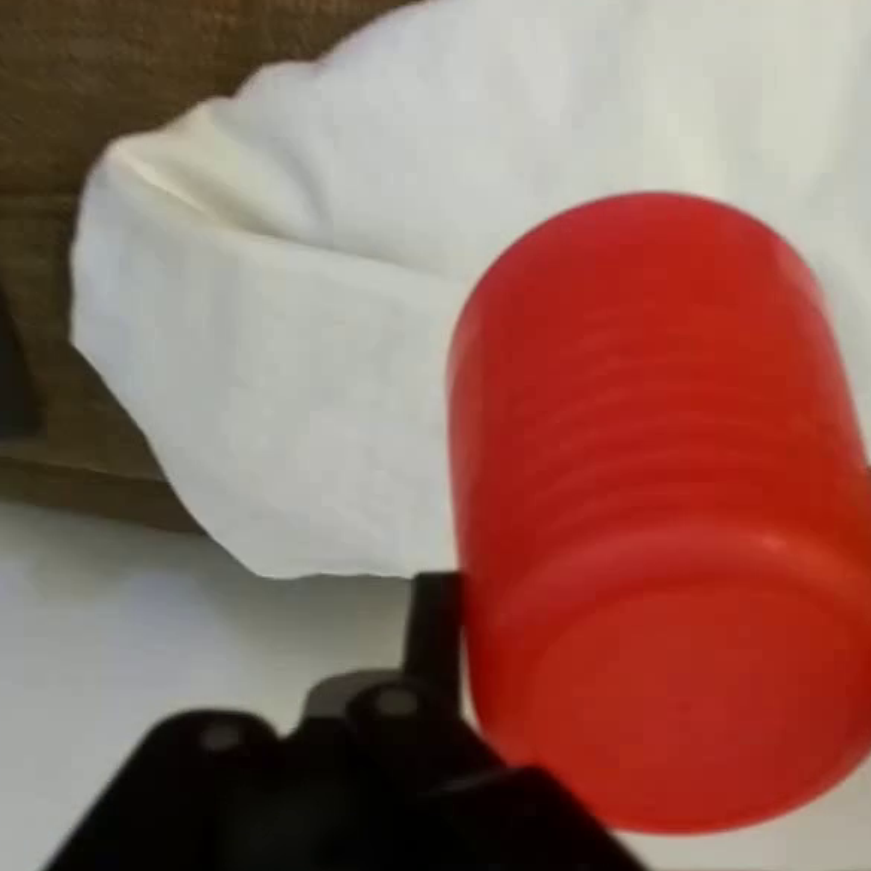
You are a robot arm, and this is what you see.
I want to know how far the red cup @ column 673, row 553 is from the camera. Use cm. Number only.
13.0
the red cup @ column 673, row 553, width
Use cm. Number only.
5.8
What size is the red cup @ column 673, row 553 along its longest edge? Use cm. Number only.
9.8
